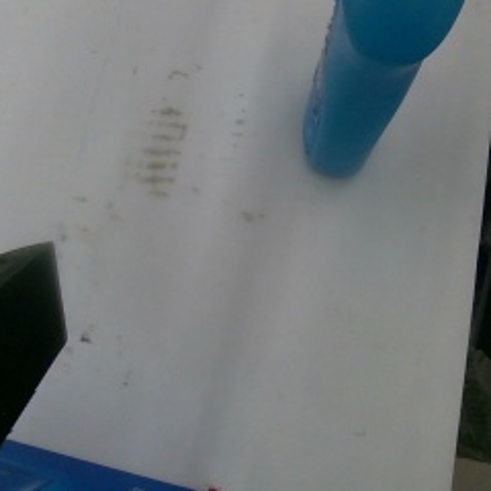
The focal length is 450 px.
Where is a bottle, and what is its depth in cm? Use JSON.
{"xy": [361, 93], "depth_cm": 22.0}
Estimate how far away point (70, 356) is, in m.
0.31
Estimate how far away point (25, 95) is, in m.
0.35
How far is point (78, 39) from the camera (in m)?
0.36
